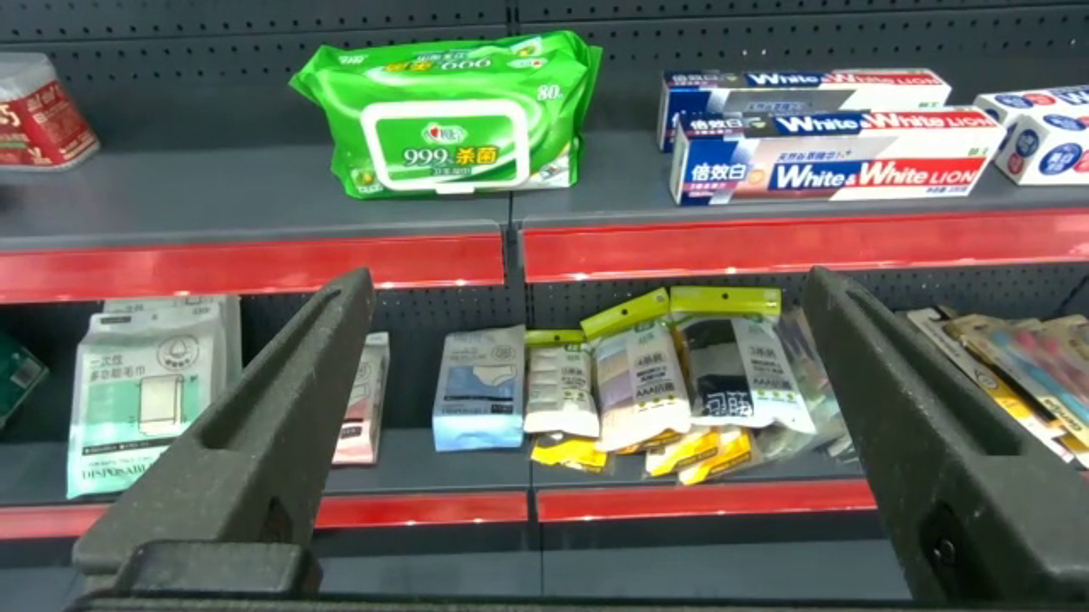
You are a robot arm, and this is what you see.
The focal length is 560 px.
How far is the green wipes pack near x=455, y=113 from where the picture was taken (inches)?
15.2 in

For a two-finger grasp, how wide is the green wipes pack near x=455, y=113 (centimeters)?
11.1 cm

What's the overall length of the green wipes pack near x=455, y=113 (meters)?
0.184 m

